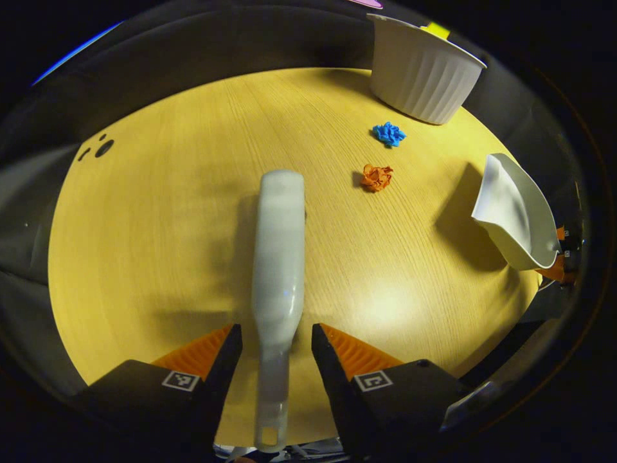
How much is the distance from the orange paper ball at column 376, row 177 to the wooden desk at column 150, row 225? Reply in plain English.
It comes to 10.3 inches.
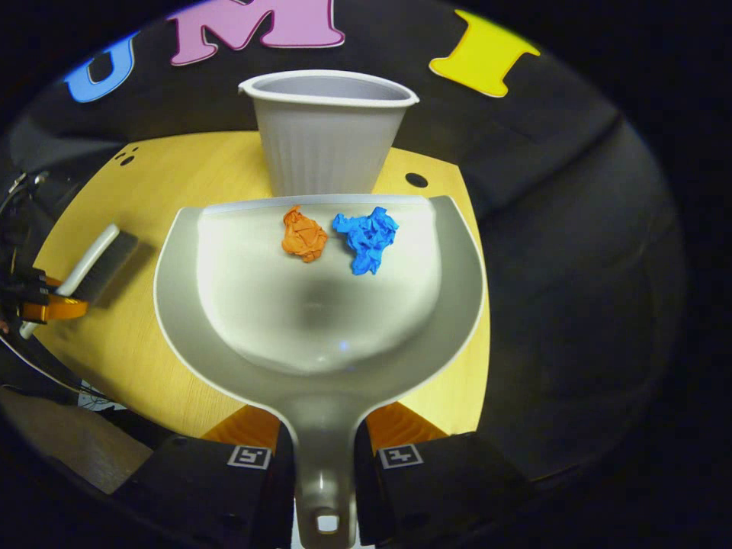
How much is the distance from the point at column 190, row 354 to the desktop at column 153, row 191? Reply in plain English.
It comes to 20.9 inches.
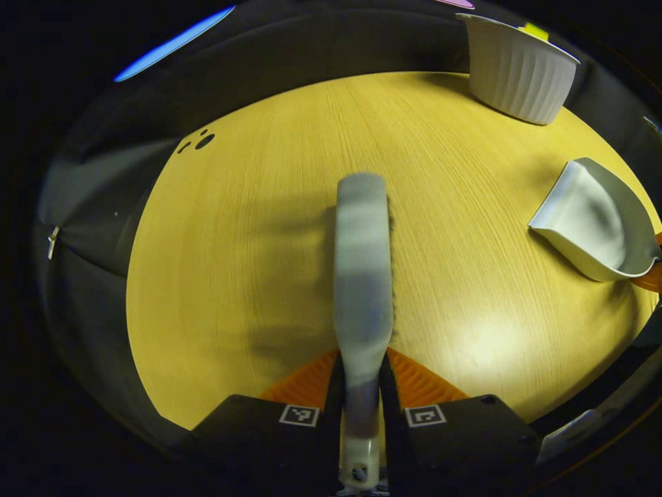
How much is the distance from the broom at column 363, row 276 to the point at column 500, row 363? Reply in plain English.
It comes to 6.0 inches.
